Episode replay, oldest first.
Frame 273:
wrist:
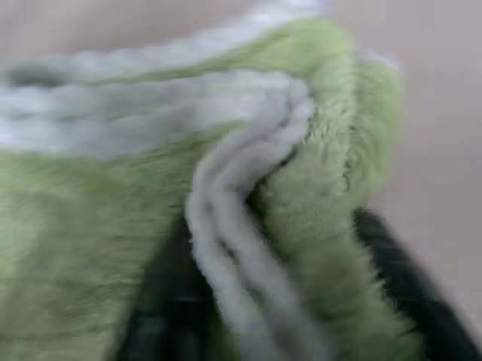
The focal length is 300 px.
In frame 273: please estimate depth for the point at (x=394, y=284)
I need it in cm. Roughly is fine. 6 cm.
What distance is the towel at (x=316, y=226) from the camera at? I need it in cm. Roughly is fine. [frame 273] 7 cm.
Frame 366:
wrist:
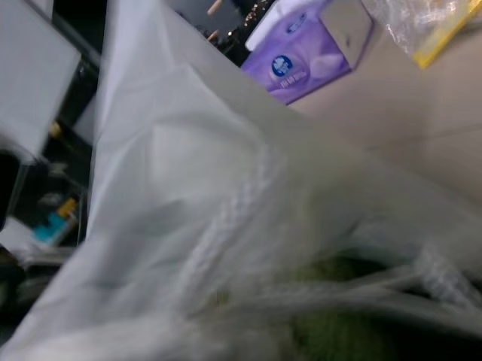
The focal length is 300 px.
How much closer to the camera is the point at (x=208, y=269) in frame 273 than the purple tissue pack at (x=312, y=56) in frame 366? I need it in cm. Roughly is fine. 22 cm.
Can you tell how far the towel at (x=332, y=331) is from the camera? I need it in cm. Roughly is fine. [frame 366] 6 cm.
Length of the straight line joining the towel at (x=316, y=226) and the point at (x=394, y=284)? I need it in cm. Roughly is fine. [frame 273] 2 cm.
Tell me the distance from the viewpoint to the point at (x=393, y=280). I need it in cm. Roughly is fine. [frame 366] 8 cm.
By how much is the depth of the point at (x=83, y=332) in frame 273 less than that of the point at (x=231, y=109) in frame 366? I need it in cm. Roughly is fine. 3 cm.
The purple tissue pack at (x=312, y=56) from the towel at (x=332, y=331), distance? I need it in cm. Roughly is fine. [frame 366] 27 cm.
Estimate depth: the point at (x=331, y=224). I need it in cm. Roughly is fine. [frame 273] 7 cm.
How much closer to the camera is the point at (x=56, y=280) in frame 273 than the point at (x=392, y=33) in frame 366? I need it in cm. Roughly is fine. 14 cm.
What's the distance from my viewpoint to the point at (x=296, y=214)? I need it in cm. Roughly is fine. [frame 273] 7 cm.
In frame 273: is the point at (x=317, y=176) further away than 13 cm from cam No.
